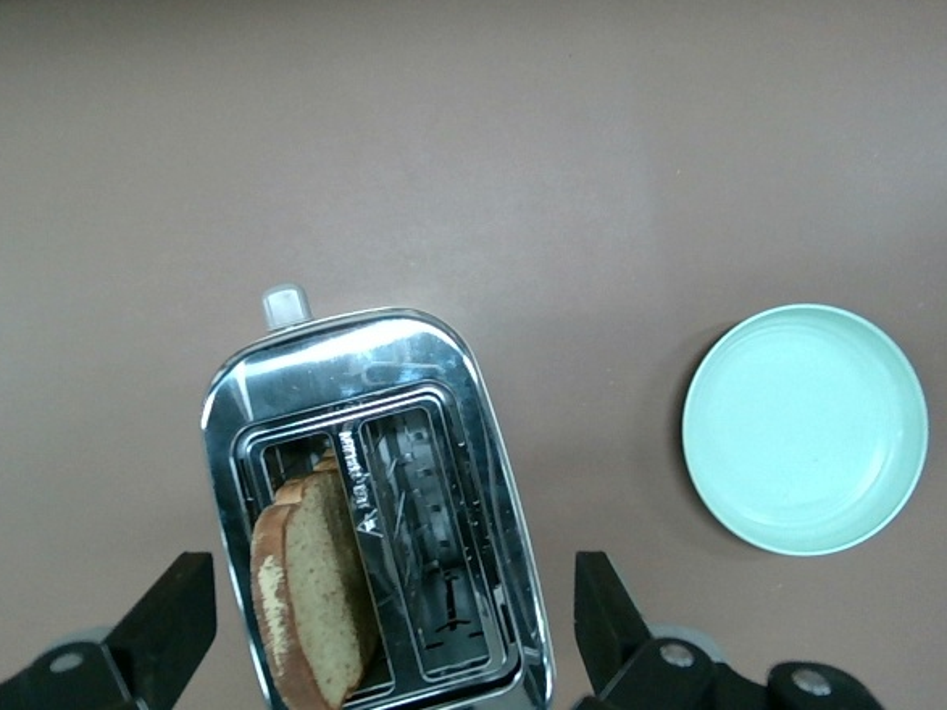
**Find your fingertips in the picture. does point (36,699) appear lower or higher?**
lower

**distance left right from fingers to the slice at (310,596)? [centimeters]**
4.8 cm left

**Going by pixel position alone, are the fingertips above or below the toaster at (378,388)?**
below

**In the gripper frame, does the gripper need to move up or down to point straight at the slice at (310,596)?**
down

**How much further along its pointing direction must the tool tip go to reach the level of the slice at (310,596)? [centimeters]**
12.1 cm

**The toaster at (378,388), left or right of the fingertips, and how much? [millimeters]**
19 mm left

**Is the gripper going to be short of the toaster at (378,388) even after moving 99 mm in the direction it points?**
yes

